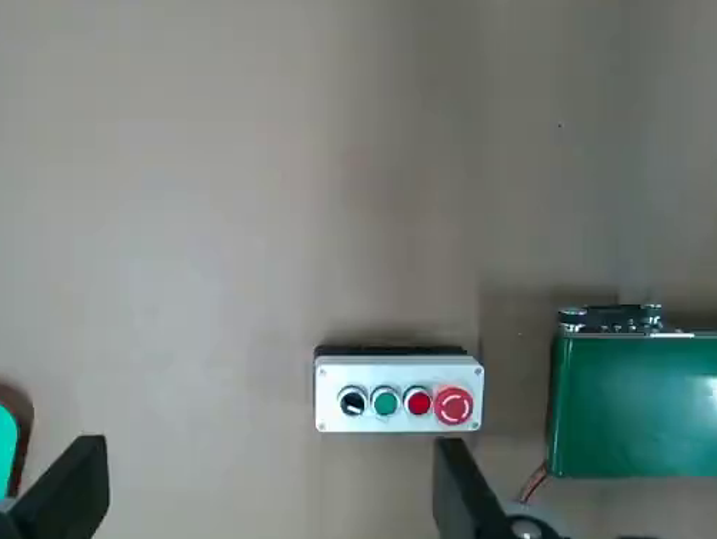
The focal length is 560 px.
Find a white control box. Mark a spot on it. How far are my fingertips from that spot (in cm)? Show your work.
Where the fingertips would meet: pixel (274, 446), depth ≈ 15.6 cm
White control box: pixel (366, 393), depth ≈ 55.7 cm
Ahead = object depth - fingertip depth = 55.7 - 15.6 = 40.1 cm
Right of the fingertips ≈ 7.1 cm
Down from the fingertips ≈ 7.7 cm
Distance = √(ahead² + right² + down²) = √(40.1² + 7.1² + 7.7²) = 41.4 cm
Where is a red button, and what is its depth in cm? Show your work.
Pixel: (452, 402)
Edge pixels: (449, 423), (458, 387)
Apparent span = √((458 - 449)² + (423 - 387)²) = 37 px
Real span ≈ 3.7 cm
Distance = focal length × real span / apparent span = 560 × 3.7 / 37 = 56.0 cm
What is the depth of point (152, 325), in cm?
61.6
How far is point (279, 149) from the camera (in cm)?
58.9
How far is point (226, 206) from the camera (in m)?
0.60
